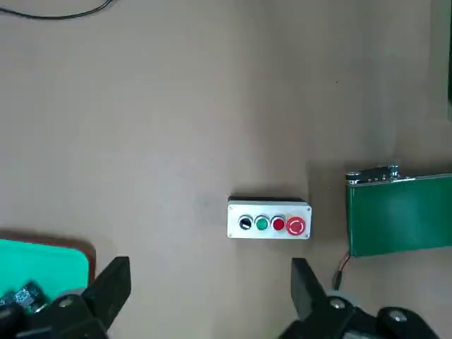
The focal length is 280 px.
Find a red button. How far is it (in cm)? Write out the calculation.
Pixel: (295, 225)
Opposite edges: (286, 226), (305, 226)
Size in pixels = 305 − 286 = 19 px
Physical size ≈ 3.7 cm
Depth = focal length × physical size ÷ size in pixels = 280 × 3.7 ÷ 19 = 54.5 cm
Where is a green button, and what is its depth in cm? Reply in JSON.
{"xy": [261, 224], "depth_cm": 54.8}
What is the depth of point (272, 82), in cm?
58.1
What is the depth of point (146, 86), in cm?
58.0
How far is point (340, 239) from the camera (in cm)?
63.5
